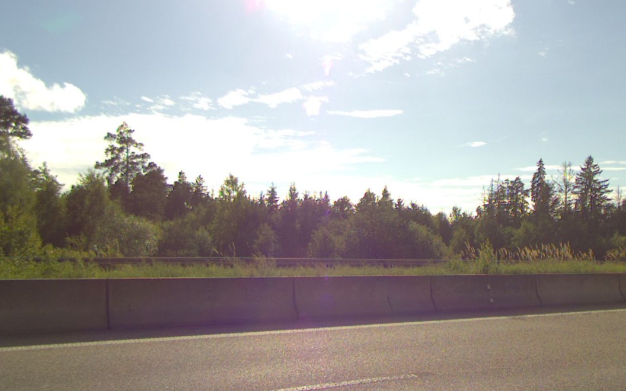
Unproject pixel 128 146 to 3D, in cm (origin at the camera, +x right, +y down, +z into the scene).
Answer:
(-2417, -609, 7773)

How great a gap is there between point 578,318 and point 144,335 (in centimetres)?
846

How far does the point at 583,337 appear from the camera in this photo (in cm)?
917

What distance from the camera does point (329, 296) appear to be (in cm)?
1184

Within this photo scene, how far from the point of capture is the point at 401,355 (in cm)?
754

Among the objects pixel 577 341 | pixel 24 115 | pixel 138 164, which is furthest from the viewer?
pixel 138 164

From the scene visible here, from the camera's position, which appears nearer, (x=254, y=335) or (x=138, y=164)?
(x=254, y=335)

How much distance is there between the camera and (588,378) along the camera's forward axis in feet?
21.2

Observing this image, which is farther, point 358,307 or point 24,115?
point 24,115

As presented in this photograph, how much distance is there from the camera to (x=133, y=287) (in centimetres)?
1000

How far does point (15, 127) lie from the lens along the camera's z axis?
70257 mm

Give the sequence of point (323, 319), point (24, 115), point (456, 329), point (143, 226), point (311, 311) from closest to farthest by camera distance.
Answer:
1. point (456, 329)
2. point (323, 319)
3. point (311, 311)
4. point (143, 226)
5. point (24, 115)

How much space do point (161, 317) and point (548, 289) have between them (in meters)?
10.2

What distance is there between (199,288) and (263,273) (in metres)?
1.31

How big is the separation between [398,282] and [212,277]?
14.1ft

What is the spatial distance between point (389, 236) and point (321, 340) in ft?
219

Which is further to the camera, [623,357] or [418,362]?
[623,357]

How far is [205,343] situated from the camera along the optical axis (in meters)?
8.12

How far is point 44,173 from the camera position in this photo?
230 ft

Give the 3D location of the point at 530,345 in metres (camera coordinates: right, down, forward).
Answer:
(3.16, 2.10, 8.27)

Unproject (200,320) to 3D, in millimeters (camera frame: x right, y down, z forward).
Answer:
(-1982, 2129, 10189)

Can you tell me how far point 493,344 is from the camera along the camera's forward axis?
830cm

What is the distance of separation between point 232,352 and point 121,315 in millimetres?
3060
